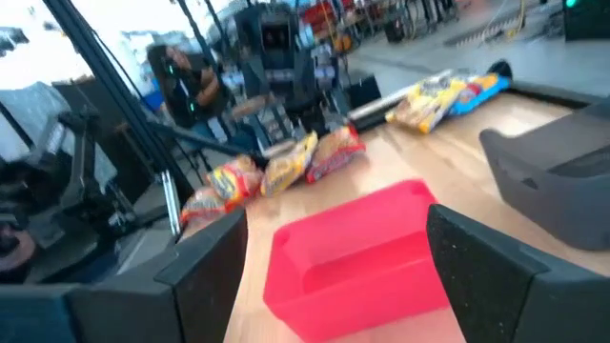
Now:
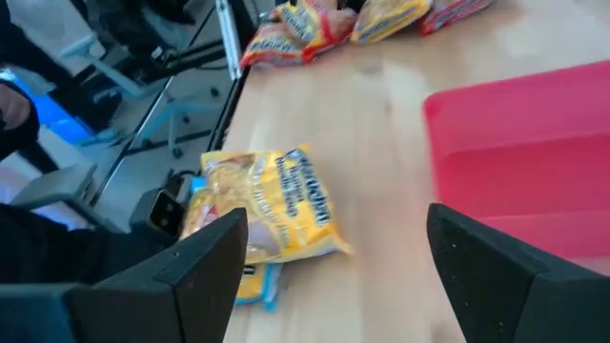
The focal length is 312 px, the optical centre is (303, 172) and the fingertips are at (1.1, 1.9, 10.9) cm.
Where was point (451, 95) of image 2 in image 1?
[297, 224]
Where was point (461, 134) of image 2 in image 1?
[311, 252]
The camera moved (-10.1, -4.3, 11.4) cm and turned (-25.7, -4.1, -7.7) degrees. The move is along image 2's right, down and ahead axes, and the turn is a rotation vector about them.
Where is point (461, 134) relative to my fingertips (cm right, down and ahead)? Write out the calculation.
In image 1: (311, 252)
Lens distortion: small
Corrected for the turn = (311, 252) rotated by (25.7, 4.1, 7.7) degrees = (332, 112)
Parallax in x = 332 − 461 = -129 px
Pixels from centre = 332 − 303 = 29 px
Depth = (focal length × move right − pixels from centre × move ahead) / parallax = (312 × (-10.1) − 29 × 11.4) / (-129) = (-3151.2 − 330.6) / (-129) = -3481.8 / (-129) = 27.0 cm
Right of the camera = (x − centre x) × depth / focal length = (461 − 303) × 27.0 / 312 = 13.7 cm
Down from the camera = (y − centre y) × depth / focal length = (134 − 172) × 27.0 / 312 = -3.3 cm
Offset = (right, down, depth) − fingertips = (13.7, -3.3, 27.0) − (1.1, 1.9, 10.9) = (12.6, -5.2, 16.1) cm
Between the fingers? no
